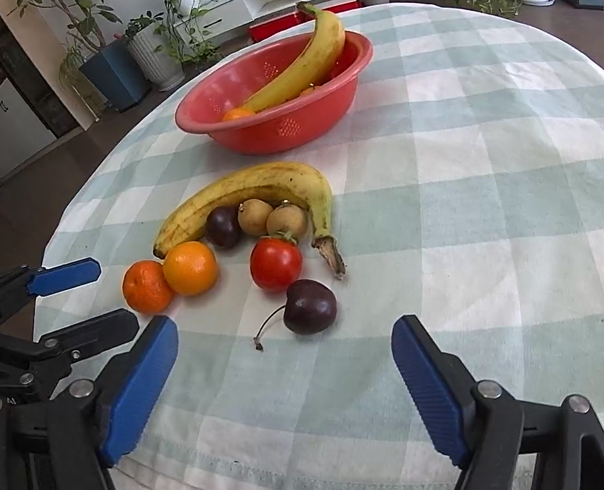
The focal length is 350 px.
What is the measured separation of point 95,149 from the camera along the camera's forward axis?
209.4 centimetres

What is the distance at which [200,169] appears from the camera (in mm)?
330

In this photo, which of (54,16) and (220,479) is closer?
(220,479)

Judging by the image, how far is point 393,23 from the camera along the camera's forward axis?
40.9 cm

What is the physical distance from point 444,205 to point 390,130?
0.090 m

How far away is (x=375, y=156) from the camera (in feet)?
0.813

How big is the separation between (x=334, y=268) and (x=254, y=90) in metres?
0.266

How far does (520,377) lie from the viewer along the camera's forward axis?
0.412ft

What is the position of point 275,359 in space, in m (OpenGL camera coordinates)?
(-0.014, -0.062, -0.179)

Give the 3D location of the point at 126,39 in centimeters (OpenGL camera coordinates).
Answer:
(-119.0, 140.7, -182.4)

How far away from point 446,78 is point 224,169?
0.763ft

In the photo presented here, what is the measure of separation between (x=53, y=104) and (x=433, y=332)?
11.518 ft

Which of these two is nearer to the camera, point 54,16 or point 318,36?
point 318,36

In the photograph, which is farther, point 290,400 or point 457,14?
point 457,14

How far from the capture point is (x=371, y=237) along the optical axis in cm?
20.7

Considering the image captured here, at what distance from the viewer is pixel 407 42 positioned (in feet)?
1.168

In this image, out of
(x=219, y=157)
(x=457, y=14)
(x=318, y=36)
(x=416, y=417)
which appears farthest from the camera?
(x=457, y=14)

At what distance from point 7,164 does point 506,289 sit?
15.975 feet

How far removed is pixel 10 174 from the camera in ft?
10.566

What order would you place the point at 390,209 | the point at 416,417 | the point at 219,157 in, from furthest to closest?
1. the point at 219,157
2. the point at 390,209
3. the point at 416,417

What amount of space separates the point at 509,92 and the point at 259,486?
0.333 meters

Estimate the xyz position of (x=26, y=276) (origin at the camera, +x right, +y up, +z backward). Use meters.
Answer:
(-0.189, -0.024, -0.181)

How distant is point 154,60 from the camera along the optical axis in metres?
1.950
